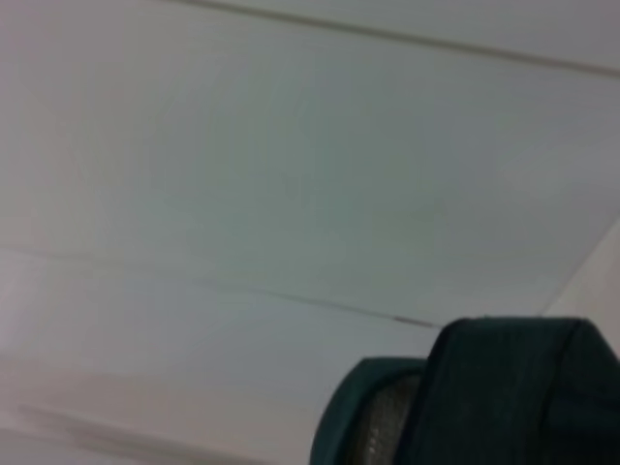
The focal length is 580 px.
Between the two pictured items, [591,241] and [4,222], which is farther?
[4,222]

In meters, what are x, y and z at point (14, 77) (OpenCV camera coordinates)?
(-0.248, -0.129, 0.485)

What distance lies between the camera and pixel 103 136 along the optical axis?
523 millimetres

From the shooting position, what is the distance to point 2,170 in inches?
23.26

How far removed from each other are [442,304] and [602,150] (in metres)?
0.249

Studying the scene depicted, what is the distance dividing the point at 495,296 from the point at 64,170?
45.0 centimetres

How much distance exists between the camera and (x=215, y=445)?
1184 millimetres

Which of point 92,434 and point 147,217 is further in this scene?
point 92,434

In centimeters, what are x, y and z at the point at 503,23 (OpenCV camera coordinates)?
(12.0, -13.6, 38.2)

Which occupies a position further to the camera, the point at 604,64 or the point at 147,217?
the point at 147,217

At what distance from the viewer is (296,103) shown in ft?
1.499

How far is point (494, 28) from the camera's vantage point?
0.385 meters

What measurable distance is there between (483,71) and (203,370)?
0.654 metres

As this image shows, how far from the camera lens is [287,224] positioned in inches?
22.64

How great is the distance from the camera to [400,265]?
1.960ft

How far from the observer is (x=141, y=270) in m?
0.699

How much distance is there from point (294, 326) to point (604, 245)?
368 mm

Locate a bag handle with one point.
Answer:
(513,388)
